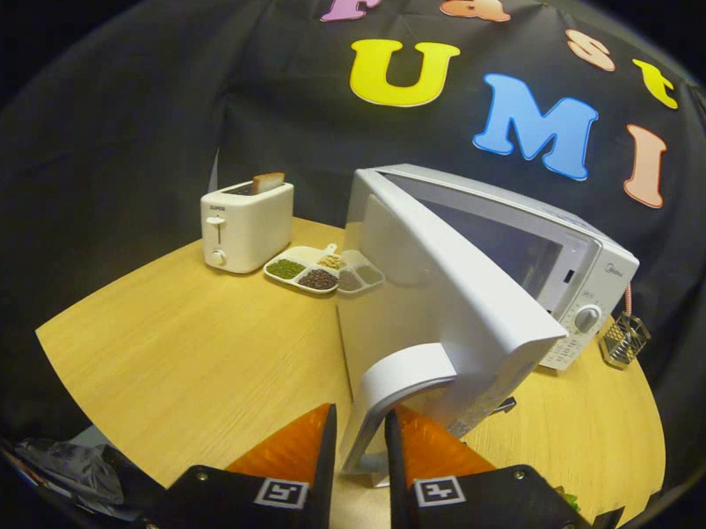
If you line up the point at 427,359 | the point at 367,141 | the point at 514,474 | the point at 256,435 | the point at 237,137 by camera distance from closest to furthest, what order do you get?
the point at 514,474 < the point at 427,359 < the point at 256,435 < the point at 367,141 < the point at 237,137

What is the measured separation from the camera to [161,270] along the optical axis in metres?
0.513

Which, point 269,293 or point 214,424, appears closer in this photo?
point 214,424

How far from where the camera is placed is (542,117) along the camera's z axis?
21.47 inches

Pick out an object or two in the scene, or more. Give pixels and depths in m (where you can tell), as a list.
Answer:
- white microwave (567, 265): 0.301 m
- small wire basket (623, 336)
- toaster (244, 226): 0.487 m
- wooden table (188, 353): 0.331 m
- microwave door (434, 308)

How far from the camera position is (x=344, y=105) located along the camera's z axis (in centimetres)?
73.9

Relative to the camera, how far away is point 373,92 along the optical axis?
0.702 meters

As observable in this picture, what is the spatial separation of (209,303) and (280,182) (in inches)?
13.35

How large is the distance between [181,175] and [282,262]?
60.0 cm

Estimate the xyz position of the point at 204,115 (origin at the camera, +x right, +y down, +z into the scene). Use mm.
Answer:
(-510, -607, 767)

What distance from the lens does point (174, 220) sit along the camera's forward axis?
33.48 inches

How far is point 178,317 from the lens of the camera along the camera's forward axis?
39.5 cm

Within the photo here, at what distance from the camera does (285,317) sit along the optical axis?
0.435 m

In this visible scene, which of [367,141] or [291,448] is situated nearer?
[291,448]

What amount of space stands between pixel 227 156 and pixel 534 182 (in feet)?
3.295

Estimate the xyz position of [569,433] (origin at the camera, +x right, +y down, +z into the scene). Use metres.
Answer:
(0.291, 0.248, 0.233)

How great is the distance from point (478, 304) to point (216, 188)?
3.707 ft

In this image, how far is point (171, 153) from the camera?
729 millimetres
